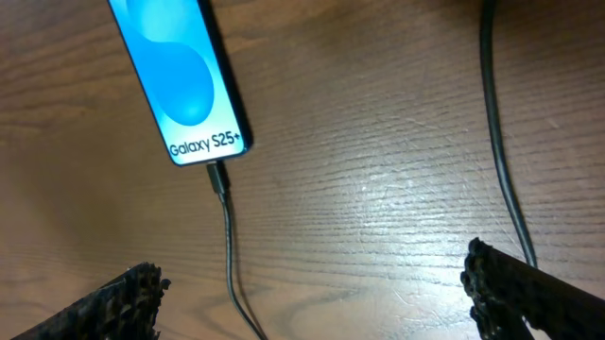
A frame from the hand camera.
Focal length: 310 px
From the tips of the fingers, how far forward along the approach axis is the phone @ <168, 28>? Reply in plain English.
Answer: Along the tool axis, the phone @ <168, 28> sits beyond the tool tip by 14.0 cm.
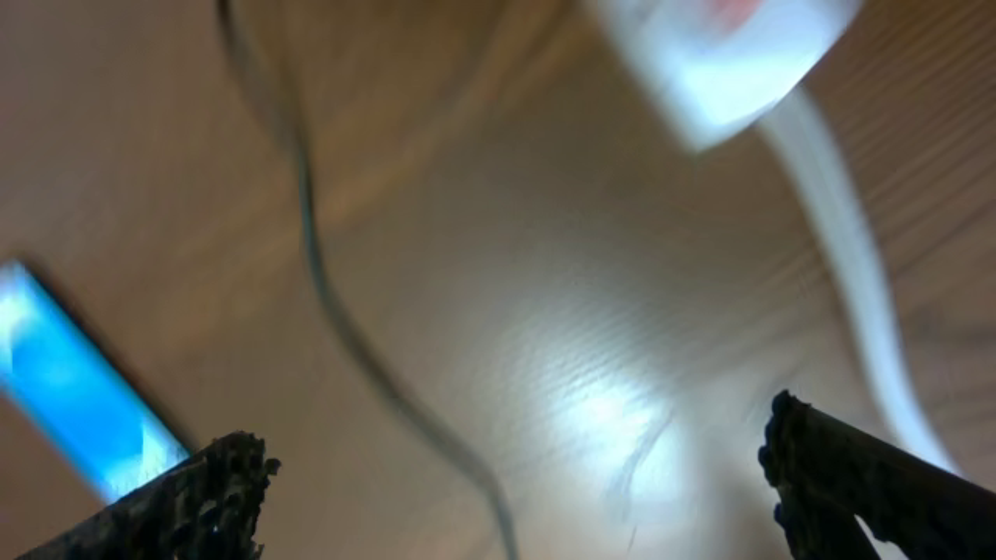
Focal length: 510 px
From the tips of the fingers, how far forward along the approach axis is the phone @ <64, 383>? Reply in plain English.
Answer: Along the tool axis, the phone @ <64, 383> sits beyond the tool tip by 17.4 cm.
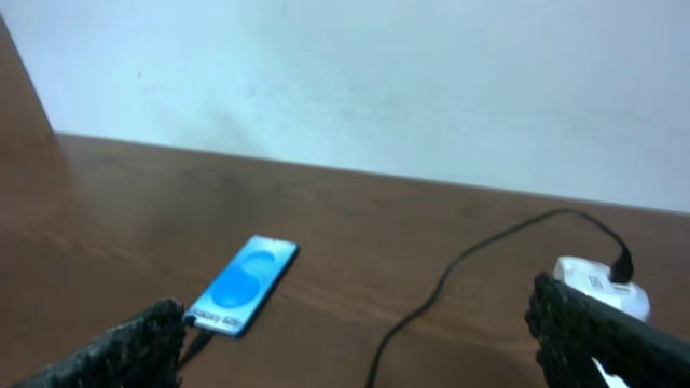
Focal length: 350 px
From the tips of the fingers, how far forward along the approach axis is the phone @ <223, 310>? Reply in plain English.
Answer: Along the tool axis, the phone @ <223, 310> sits beyond the tool tip by 21.8 cm.
